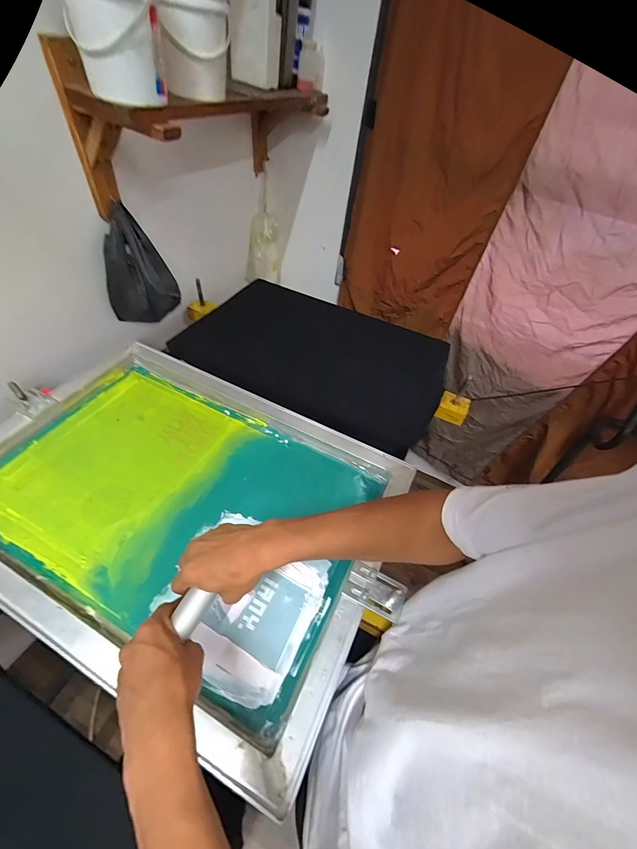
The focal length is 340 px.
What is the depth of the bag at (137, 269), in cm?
76.6
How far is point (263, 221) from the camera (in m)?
1.132
